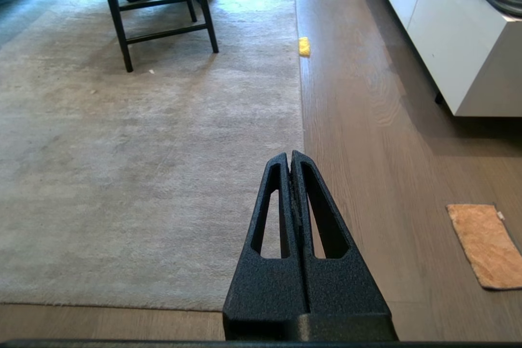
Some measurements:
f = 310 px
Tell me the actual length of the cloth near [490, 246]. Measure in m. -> 0.243 meters
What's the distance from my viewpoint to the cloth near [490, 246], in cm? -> 81.1 centimeters
